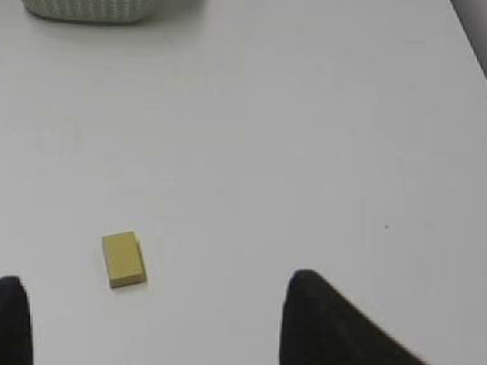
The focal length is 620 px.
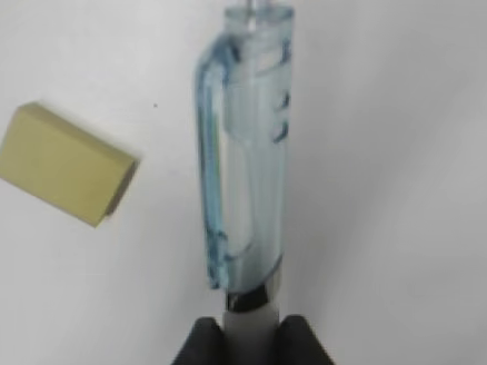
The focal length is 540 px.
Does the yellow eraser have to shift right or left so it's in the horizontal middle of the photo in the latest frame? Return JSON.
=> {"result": "right"}
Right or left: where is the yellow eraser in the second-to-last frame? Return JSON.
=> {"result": "left"}
